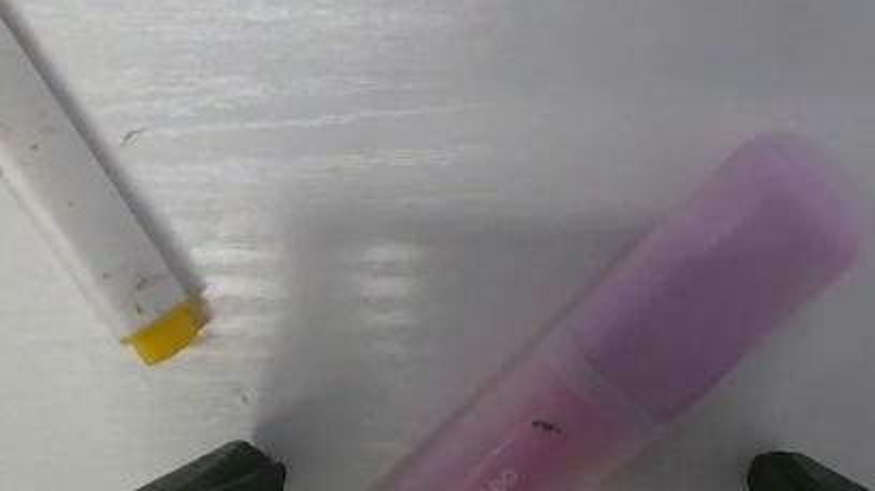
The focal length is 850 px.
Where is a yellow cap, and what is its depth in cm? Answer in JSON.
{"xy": [172, 329], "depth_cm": 13.6}
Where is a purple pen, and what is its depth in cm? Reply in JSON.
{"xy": [768, 232], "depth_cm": 11.9}
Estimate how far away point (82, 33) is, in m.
0.12
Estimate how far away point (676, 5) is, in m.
0.12
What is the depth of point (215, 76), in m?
0.12
